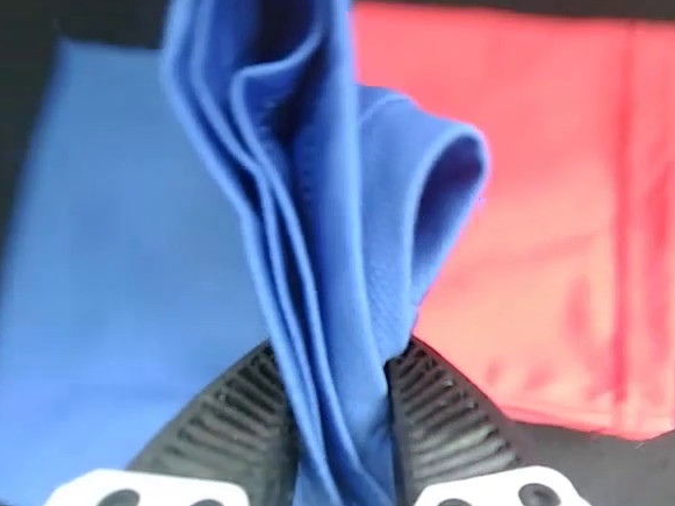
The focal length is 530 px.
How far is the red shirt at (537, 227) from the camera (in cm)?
21.2
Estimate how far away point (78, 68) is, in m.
0.211
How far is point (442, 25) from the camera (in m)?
0.215
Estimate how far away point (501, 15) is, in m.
0.216
